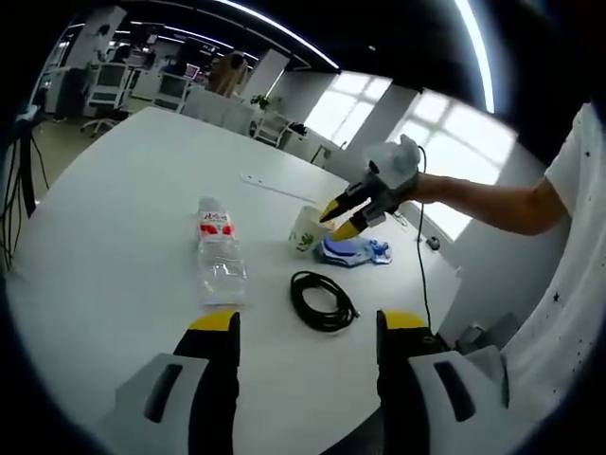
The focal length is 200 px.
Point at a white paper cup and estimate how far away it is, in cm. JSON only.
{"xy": [308, 231], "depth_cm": 35.1}
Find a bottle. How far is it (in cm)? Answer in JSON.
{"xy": [222, 269], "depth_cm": 20.6}
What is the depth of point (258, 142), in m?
1.021
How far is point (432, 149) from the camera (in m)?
2.241
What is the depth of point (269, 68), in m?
4.357
